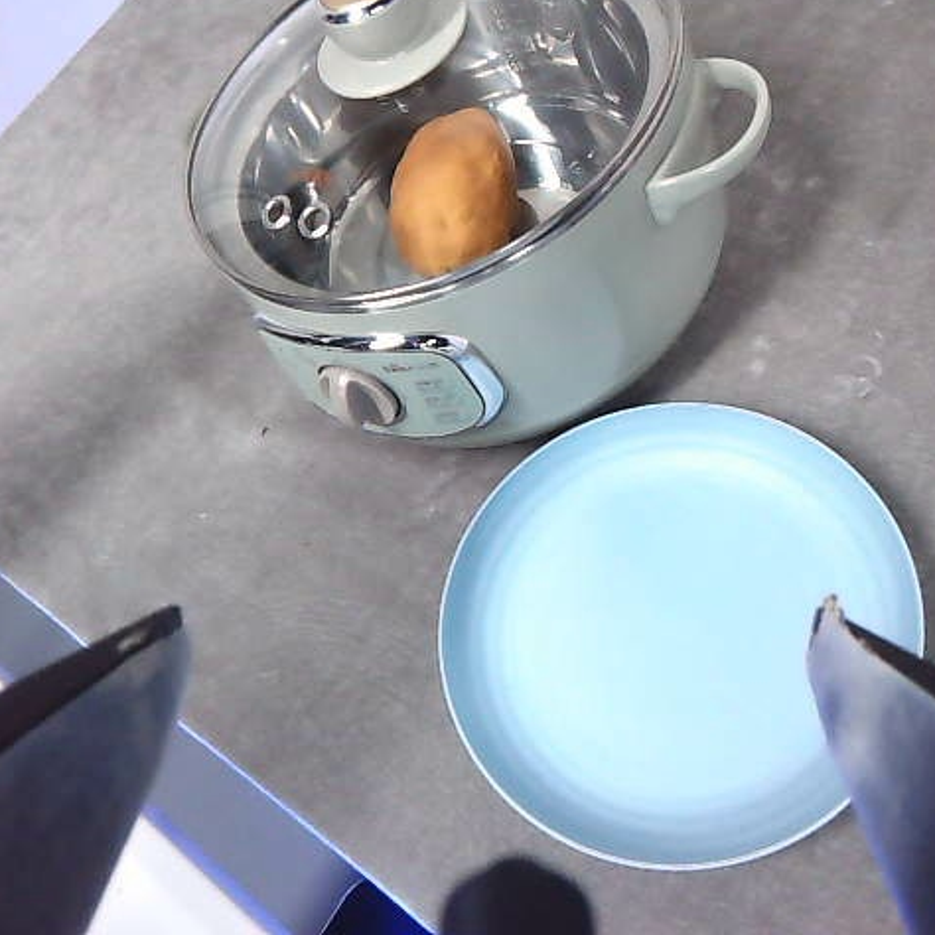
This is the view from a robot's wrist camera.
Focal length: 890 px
How deep is the potato relative to the fingertips, in the gripper's pointing direction in cm? Format: JSON
Answer:
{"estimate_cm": 32.7}
How deep is the light blue plate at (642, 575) relative to the fingertips, in the gripper's pointing direction in cm? Format: JSON
Answer:
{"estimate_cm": 24.4}
How deep is the lid at (573, 68) relative to the fingertips, in the gripper's pointing direction in cm? Format: JSON
Answer:
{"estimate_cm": 38.9}
What's the planar correction from the current tool axis to the potato in cm? Format: JSON Positive means left and down.
Answer:
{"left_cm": 2.2, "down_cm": -4.0}
The lid at (573, 68) - up or down from the gripper axis in the wrist image? Format: JSON
Answer:
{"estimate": "up"}
